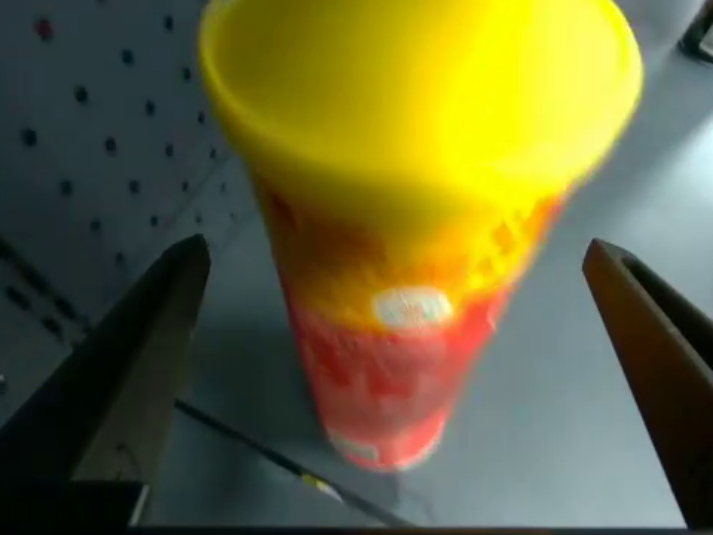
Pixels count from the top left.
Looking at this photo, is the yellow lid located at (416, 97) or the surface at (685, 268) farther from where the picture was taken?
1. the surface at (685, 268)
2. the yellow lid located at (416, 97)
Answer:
1. the surface at (685, 268)
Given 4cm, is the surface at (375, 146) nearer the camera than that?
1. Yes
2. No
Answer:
2. No
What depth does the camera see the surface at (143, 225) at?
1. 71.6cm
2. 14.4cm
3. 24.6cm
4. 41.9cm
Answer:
3. 24.6cm
